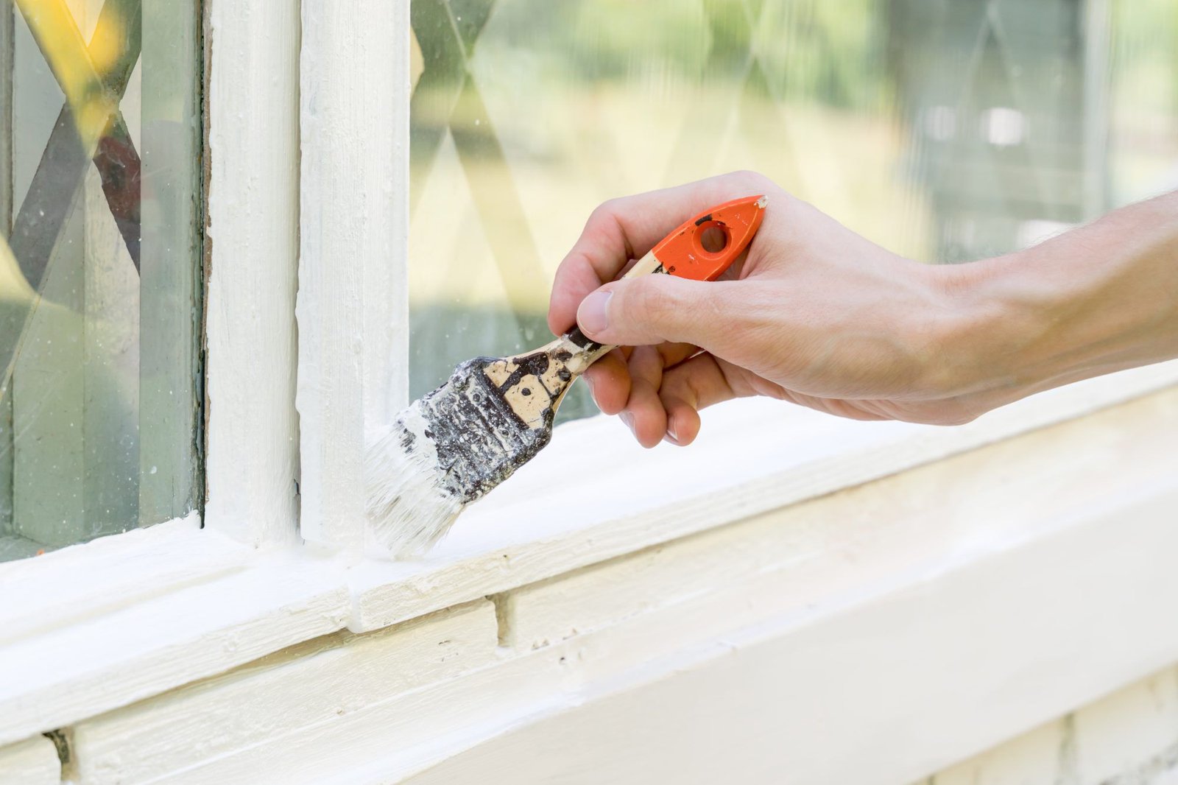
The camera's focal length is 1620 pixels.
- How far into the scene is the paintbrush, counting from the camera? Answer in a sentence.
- The distance from the camera to the paintbrush comes out to 60.7 centimeters.
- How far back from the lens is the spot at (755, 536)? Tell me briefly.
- The camera depth at the spot at (755, 536) is 74.6 centimeters.
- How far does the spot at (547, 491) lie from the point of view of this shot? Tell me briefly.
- The depth of the spot at (547, 491) is 69.4 centimeters.
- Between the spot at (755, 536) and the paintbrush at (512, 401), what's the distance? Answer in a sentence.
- Going straight from the spot at (755, 536) to the paintbrush at (512, 401) covers 18.5 centimeters.
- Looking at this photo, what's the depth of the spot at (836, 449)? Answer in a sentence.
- The spot at (836, 449) appears at a camera distance of 76.9 centimeters.
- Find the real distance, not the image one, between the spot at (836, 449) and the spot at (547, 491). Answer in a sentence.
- As the crow flies, the spot at (836, 449) to the spot at (547, 491) is 15.5 centimeters.
